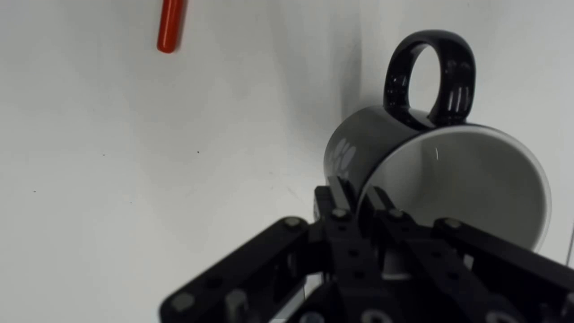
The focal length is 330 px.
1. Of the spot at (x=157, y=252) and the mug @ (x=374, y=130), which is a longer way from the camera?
The spot at (x=157, y=252).
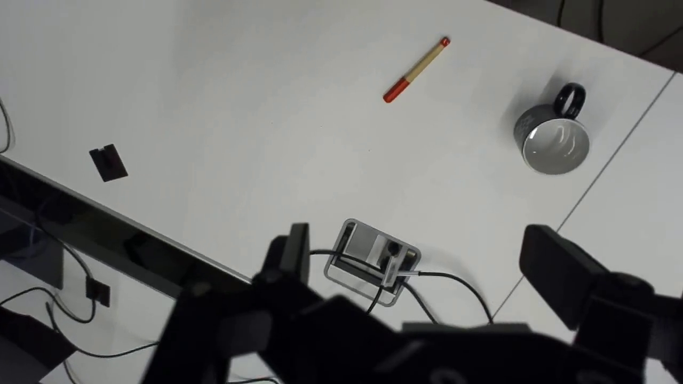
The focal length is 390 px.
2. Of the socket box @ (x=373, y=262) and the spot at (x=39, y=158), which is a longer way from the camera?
The spot at (x=39, y=158).
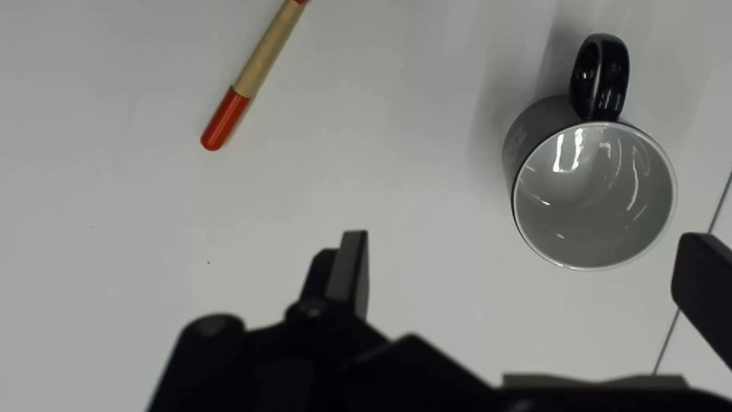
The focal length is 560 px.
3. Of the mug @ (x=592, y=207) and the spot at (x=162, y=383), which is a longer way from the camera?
The mug @ (x=592, y=207).
